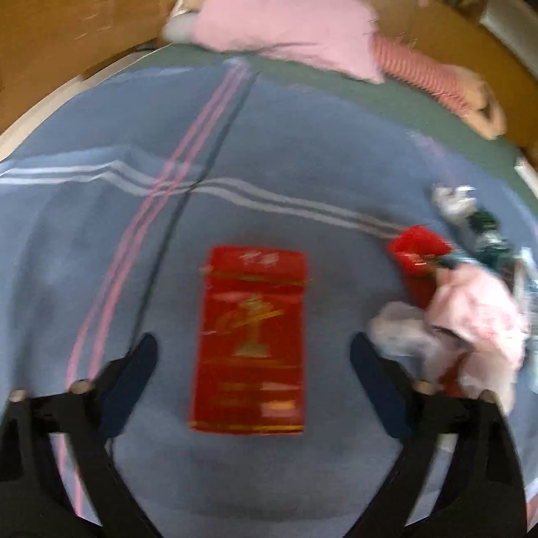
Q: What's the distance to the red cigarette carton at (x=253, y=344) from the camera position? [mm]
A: About 125 millimeters.
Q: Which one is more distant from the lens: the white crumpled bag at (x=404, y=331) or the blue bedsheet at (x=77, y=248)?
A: The blue bedsheet.
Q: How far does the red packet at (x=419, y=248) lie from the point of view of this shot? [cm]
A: About 15.1 centimeters.
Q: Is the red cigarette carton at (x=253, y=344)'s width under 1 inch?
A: No.
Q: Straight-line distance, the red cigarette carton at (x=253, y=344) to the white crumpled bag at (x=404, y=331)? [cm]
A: About 9.3 centimeters.
